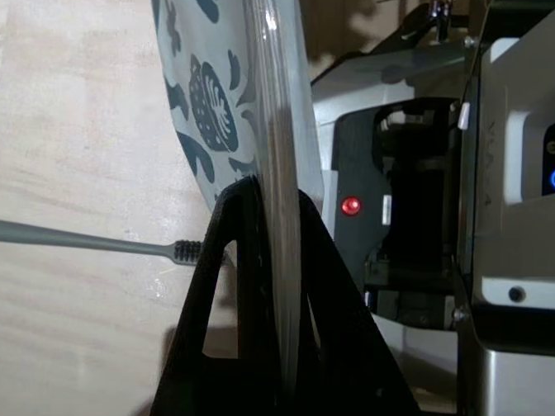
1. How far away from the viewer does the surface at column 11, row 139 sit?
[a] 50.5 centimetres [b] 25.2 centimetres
b
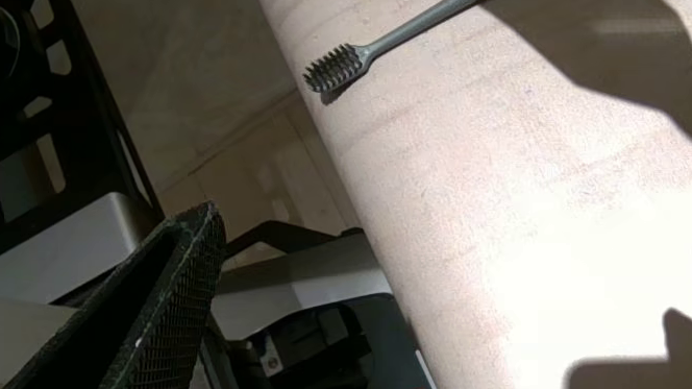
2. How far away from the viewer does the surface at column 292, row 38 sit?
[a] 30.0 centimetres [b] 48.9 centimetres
a
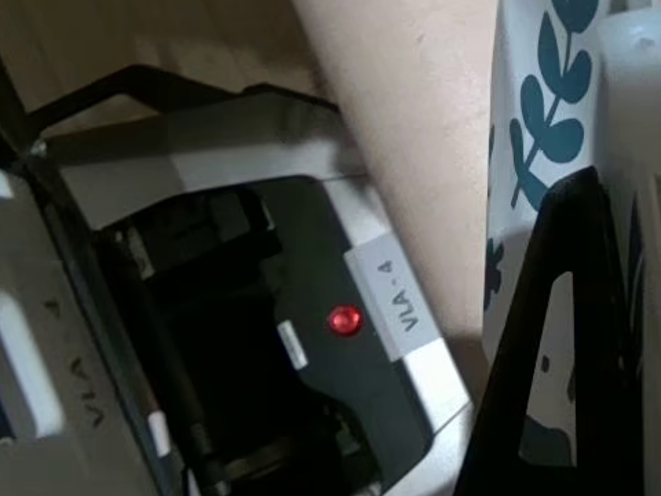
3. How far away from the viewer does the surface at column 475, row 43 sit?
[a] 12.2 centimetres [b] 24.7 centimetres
b
